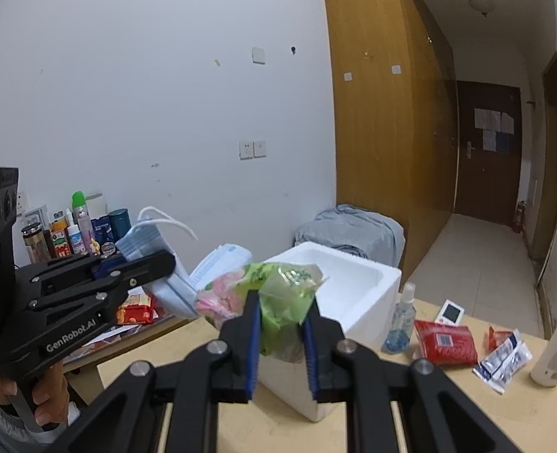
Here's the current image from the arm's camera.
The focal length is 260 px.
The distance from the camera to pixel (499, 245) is 2.19 m.
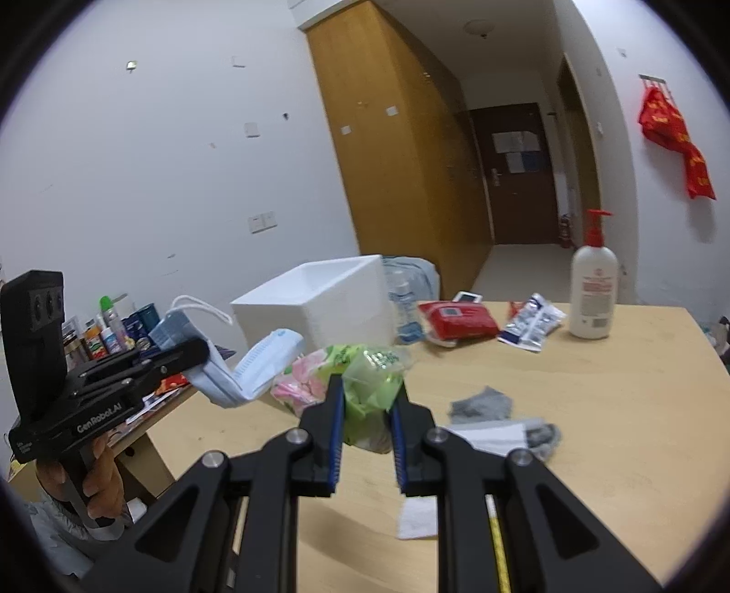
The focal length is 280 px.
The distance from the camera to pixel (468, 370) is 0.37 m.
